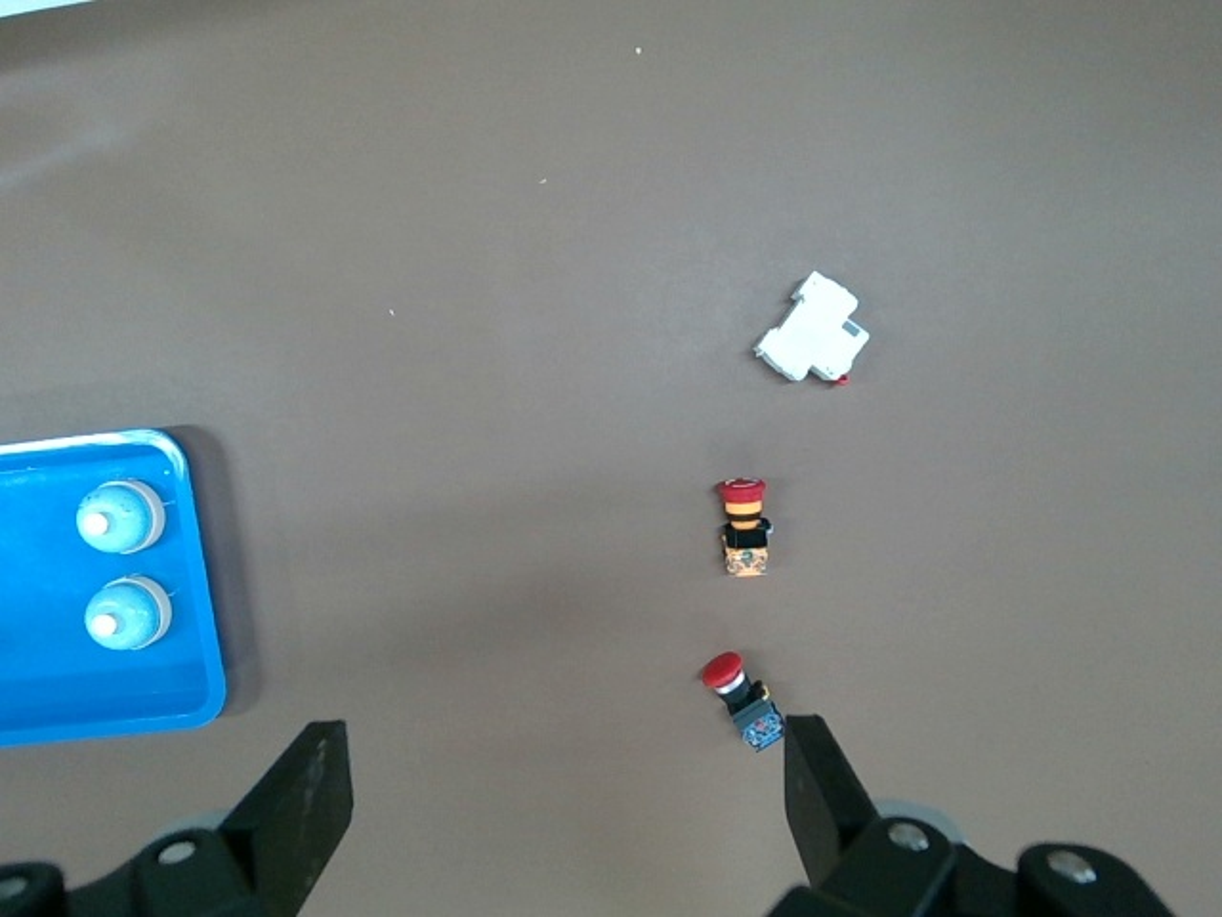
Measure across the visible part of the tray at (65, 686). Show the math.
Physical size ≈ 26.4 cm
Opposite edges: (87, 436), (115, 734)
Size in the image = sqrt((115 - 87)^2 + (734 - 436)^2) = 299 px
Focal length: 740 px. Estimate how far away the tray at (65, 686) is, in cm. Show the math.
Depth = focal length * physical size / size in the image = 740 * 26.4 / 299 = 65.3 cm
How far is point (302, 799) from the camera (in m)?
0.13
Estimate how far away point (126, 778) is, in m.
0.68
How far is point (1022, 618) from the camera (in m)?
0.63
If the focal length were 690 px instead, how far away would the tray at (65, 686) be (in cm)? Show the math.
Depth = focal length * physical size / size in the image = 690 * 26.4 / 299 = 60.9 cm
